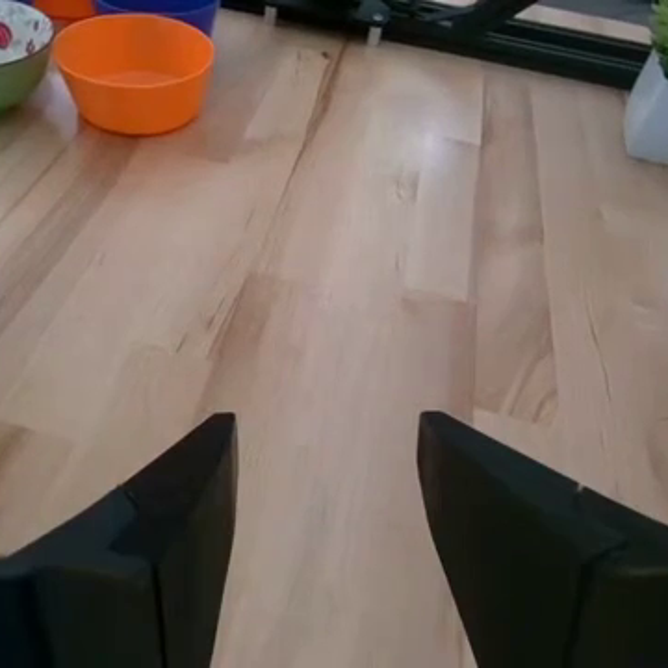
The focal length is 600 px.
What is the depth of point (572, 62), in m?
0.600
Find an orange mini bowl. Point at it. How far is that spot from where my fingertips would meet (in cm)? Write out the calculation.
Where the fingertips would meet: at (333, 446), depth ≈ 11.0 cm
Orange mini bowl: at (134, 58), depth ≈ 50.2 cm
Ahead = object depth − fingertip depth = 50.2 − 11.0 = 39.2 cm
Right of the fingertips ≈ -13.0 cm
Down from the fingertips ≈ -25.6 cm
Total distance = √(ahead² + right² + down²) = √(39.2² + (-13.0)² + (-25.6)²) = 48.6 cm
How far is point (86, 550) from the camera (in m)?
0.061
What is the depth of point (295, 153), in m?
0.468
